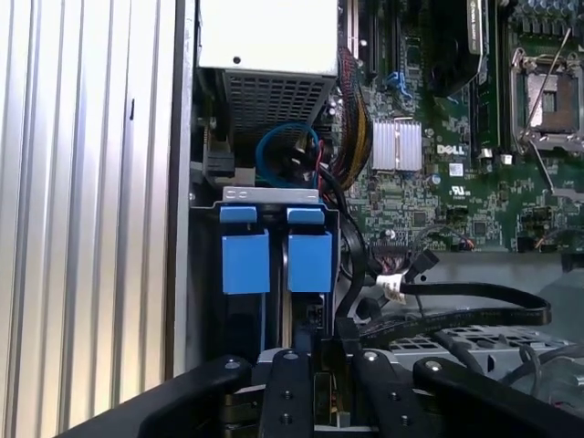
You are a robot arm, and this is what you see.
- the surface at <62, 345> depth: 29.3 cm.
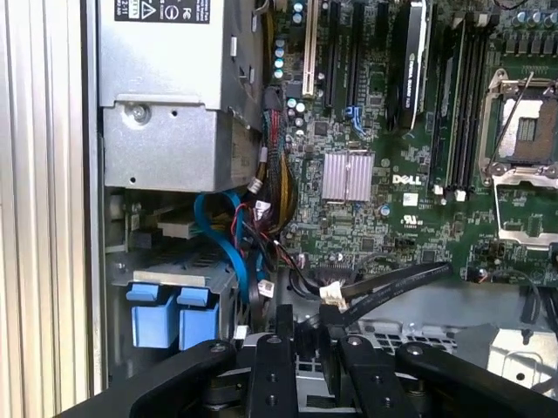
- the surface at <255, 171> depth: 31.8 cm.
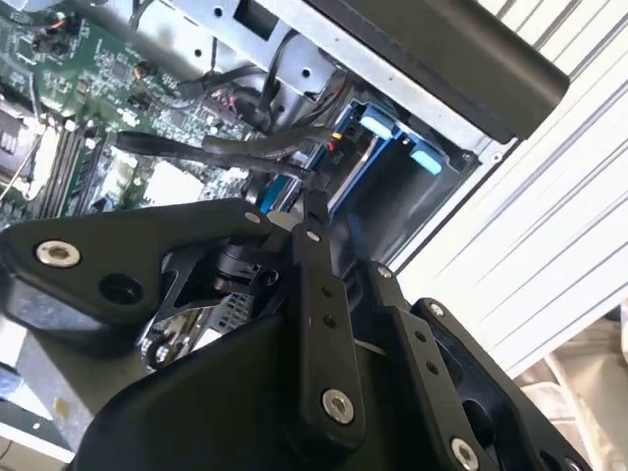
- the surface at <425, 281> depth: 41.6 cm.
